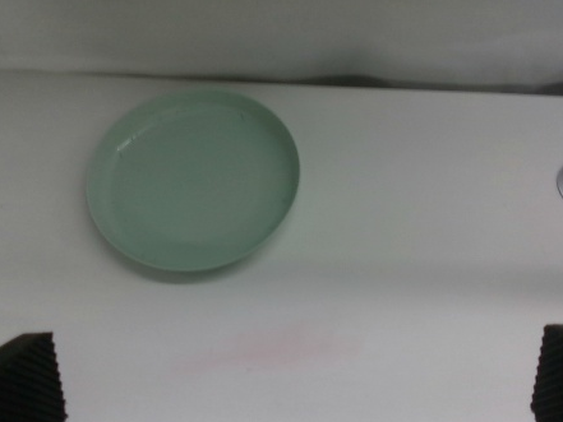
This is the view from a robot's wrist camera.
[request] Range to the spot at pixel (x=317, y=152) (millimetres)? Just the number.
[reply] 543
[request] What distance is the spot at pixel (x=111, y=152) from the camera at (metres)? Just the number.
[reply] 0.550
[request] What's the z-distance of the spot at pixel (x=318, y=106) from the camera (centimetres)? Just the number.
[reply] 57.2
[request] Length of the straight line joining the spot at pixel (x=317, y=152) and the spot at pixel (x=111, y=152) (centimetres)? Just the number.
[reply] 19.5
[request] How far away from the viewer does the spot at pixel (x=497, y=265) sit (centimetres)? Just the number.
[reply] 48.0
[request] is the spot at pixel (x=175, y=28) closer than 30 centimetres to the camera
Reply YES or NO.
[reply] NO
